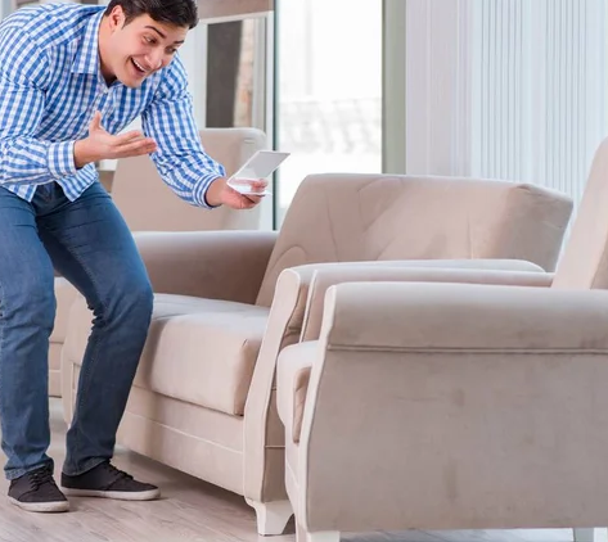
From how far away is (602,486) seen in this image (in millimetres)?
3657

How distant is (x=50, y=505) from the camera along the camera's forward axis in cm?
464

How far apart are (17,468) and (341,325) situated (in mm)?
1496

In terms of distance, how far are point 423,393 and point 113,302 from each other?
1.43 meters

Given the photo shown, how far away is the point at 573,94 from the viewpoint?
6.32 m

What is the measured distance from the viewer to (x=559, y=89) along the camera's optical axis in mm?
6316

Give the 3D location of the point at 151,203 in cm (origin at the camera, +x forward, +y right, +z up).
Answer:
(731, -51, 22)

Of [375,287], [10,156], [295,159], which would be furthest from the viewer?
[295,159]

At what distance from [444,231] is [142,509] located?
96 centimetres

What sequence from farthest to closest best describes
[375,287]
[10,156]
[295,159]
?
[295,159] > [10,156] > [375,287]

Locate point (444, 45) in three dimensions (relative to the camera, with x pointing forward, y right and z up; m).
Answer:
(6.31, 0.40, 0.65)

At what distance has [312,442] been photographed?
3.51 metres

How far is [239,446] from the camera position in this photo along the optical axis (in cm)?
437

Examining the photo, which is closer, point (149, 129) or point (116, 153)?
point (116, 153)

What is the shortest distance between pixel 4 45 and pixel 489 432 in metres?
1.46

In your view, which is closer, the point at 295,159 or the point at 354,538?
the point at 354,538

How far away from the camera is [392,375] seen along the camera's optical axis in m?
3.51

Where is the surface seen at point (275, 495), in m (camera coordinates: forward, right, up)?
(4.24, -0.05, -0.43)

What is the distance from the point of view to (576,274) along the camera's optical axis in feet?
12.9

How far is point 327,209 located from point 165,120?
69 cm

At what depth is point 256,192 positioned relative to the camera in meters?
4.58

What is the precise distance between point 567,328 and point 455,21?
2758mm

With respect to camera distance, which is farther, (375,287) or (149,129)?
(149,129)
